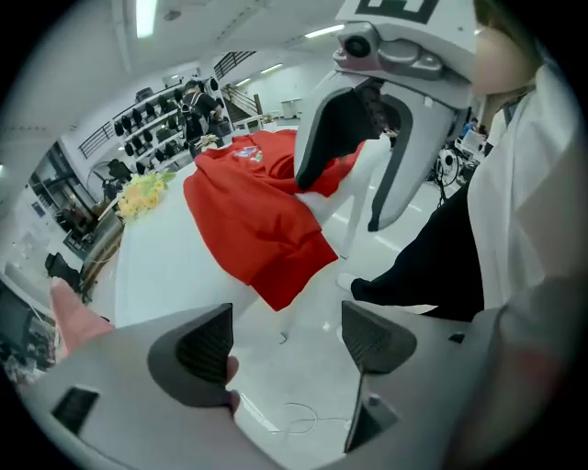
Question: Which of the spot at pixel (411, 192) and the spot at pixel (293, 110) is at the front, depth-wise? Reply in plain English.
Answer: Of the spot at pixel (411, 192) and the spot at pixel (293, 110), the camera is closer to the spot at pixel (411, 192).

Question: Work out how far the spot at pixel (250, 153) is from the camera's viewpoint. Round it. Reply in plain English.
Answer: The z-distance from the camera to the spot at pixel (250, 153) is 14 in.

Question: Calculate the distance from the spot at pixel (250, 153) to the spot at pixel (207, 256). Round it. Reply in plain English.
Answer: The spot at pixel (250, 153) and the spot at pixel (207, 256) are 13 in apart.

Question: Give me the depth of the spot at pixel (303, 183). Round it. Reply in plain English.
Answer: In this image, the depth of the spot at pixel (303, 183) is roughly 5 in.

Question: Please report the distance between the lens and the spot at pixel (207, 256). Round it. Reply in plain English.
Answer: The spot at pixel (207, 256) sits 6 in from the camera.

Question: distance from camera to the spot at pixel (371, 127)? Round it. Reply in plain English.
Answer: In this image, the depth of the spot at pixel (371, 127) is roughly 4 in.

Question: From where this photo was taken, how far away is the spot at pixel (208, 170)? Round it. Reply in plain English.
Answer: From the lens, the spot at pixel (208, 170) is about 9 in away.

